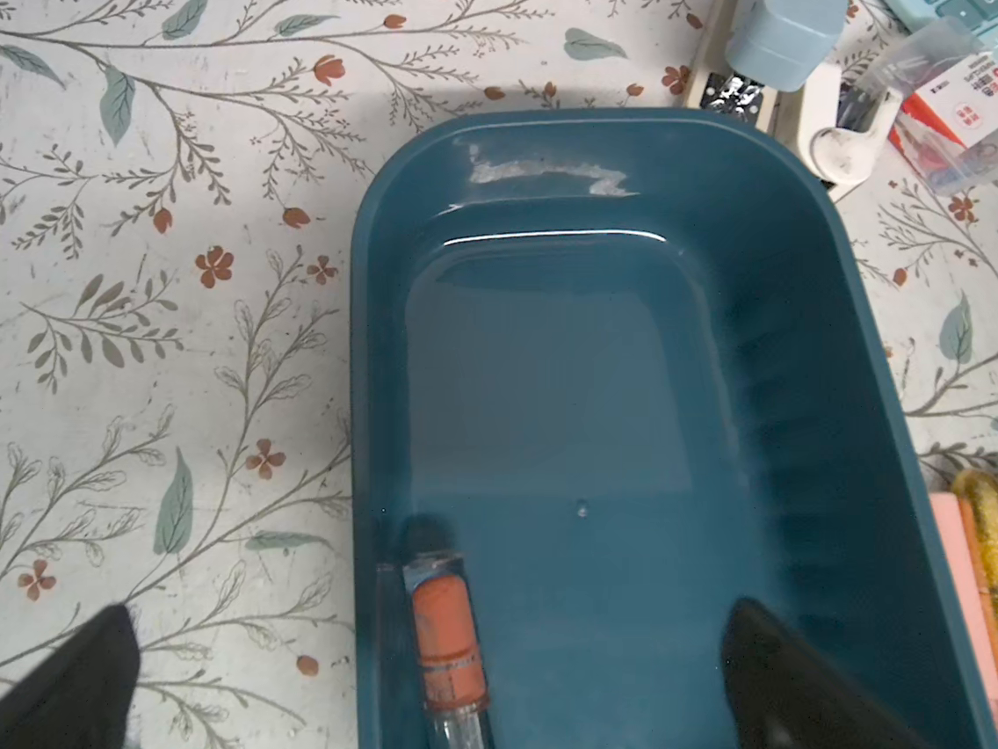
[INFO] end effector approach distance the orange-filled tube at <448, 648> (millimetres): 60
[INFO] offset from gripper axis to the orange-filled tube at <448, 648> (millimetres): right: 8 and down: 92
